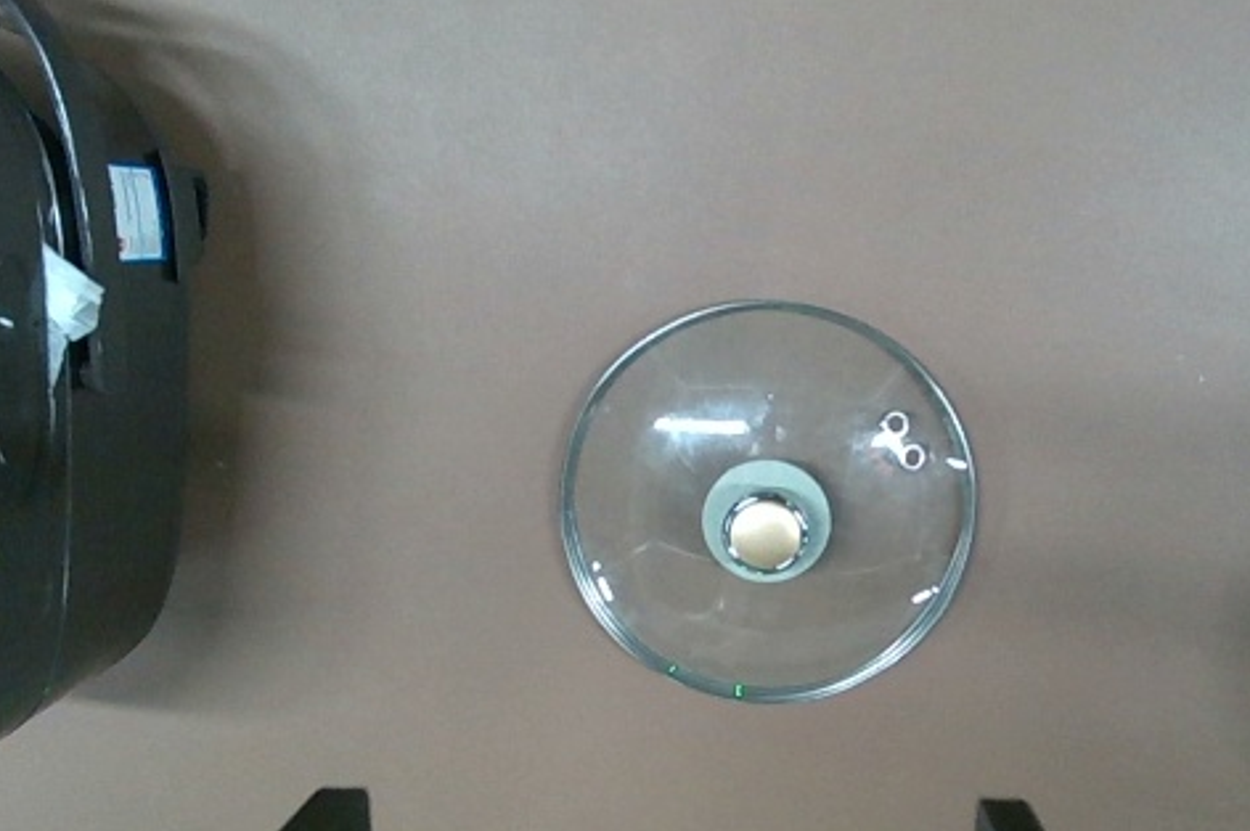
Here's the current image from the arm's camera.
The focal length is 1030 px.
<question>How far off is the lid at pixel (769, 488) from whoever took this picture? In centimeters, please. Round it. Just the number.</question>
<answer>56</answer>
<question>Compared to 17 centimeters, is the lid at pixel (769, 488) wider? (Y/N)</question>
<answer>Y</answer>
